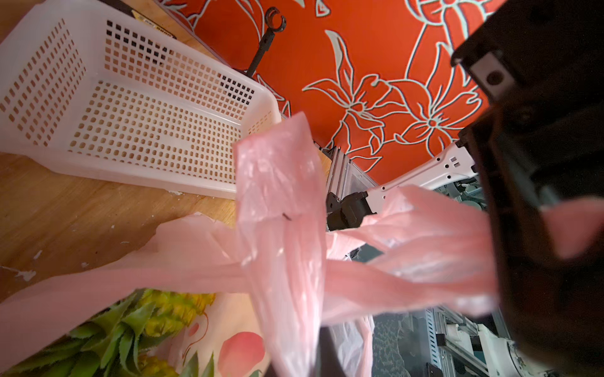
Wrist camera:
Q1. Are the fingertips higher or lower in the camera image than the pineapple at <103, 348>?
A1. higher

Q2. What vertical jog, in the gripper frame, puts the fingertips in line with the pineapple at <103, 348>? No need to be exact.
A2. down 0.12 meters

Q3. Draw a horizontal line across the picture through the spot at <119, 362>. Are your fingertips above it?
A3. yes

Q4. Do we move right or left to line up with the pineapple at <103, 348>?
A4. left

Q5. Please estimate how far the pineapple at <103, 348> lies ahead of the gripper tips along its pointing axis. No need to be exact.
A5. 0.04 meters

